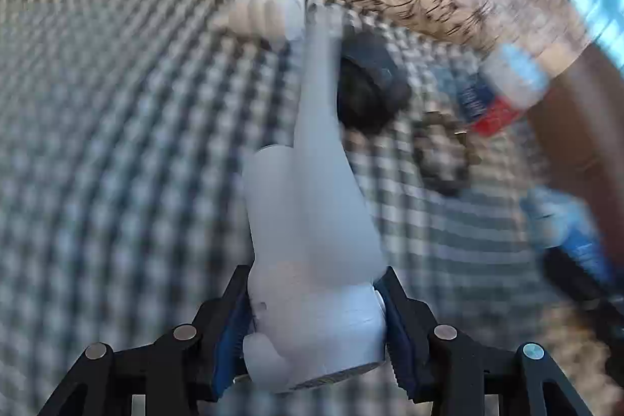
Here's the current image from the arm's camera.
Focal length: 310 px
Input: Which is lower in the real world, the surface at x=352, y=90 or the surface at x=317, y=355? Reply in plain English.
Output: It's the surface at x=352, y=90.
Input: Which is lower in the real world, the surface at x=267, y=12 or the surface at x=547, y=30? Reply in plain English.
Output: It's the surface at x=267, y=12.
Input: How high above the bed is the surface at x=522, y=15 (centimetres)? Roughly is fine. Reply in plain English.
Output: Its height is 9 cm.
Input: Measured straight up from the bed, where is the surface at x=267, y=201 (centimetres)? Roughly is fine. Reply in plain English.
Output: Its height is 6 cm.
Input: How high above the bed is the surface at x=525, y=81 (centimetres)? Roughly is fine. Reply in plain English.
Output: It's 8 cm up.
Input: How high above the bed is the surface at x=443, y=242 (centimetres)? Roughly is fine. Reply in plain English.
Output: Its height is 0 cm.
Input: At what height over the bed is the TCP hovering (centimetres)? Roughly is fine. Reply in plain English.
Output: The tips are 3 cm up.
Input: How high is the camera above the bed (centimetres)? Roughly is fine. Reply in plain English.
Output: The camera is at 15 cm.
